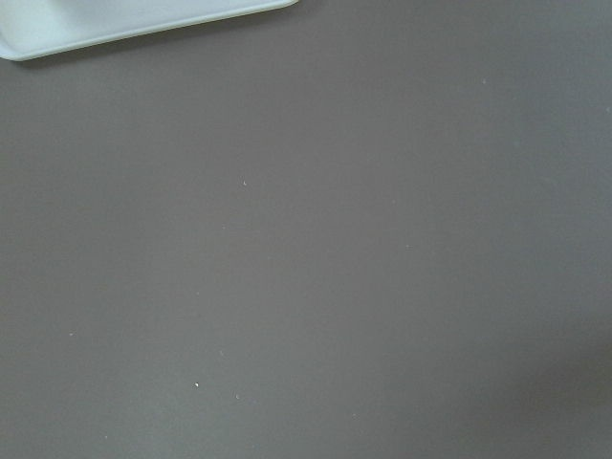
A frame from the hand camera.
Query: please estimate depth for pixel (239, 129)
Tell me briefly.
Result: 0.380 meters, roughly.
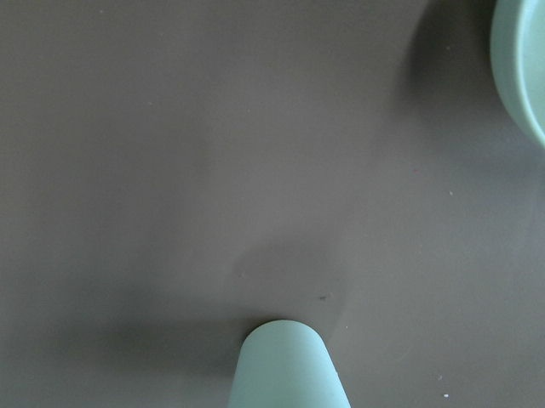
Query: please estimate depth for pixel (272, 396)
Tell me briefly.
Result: 0.191 meters, roughly.
